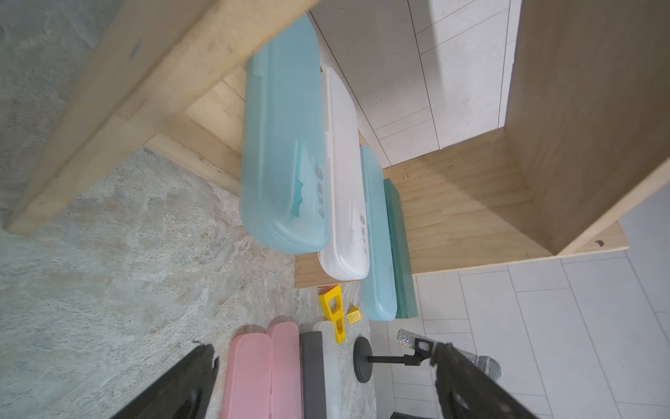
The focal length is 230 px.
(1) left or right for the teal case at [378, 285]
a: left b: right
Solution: b: right
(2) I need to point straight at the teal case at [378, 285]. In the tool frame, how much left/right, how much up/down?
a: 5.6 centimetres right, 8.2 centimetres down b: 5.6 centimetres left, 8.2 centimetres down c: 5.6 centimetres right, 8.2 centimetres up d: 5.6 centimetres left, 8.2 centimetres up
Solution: a: 5.6 centimetres right, 8.2 centimetres down
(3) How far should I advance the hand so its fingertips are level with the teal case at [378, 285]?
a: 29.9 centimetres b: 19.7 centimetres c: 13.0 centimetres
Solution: c: 13.0 centimetres
